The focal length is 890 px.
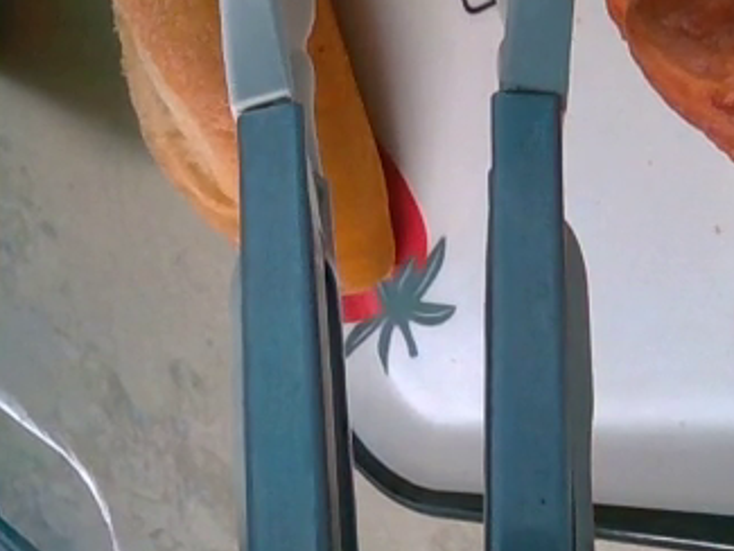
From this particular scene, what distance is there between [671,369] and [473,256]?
0.198ft

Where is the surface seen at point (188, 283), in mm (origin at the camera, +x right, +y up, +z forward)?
(-72, -3, 363)

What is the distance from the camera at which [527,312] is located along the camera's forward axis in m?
0.076

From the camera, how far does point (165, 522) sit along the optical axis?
46.1 cm

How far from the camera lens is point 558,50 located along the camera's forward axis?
8.2 cm

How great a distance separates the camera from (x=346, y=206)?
0.228 m

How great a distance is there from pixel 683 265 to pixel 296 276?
0.412 feet

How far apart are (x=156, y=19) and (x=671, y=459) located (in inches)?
6.28

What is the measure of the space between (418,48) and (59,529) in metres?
0.511

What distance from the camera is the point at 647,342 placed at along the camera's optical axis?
0.195m

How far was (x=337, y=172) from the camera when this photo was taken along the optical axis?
224 millimetres

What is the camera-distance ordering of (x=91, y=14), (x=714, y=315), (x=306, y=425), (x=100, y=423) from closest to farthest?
(x=306, y=425) → (x=714, y=315) → (x=91, y=14) → (x=100, y=423)

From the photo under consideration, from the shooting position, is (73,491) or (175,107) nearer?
(175,107)

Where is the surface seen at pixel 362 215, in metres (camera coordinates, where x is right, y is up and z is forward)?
(-0.001, 0.015, 0.231)

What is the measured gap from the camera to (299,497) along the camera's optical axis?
75 millimetres

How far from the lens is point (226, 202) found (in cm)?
23.8

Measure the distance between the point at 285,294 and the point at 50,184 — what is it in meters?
0.395

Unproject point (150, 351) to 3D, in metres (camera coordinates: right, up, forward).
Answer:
(-0.099, -0.035, 0.412)

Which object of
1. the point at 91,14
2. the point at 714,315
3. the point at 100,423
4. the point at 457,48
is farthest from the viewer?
the point at 100,423

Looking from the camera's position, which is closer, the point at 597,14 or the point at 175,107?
the point at 597,14

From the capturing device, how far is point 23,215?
19.18 inches

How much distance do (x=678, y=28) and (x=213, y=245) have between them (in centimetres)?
24.0

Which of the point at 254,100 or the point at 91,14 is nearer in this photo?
the point at 254,100
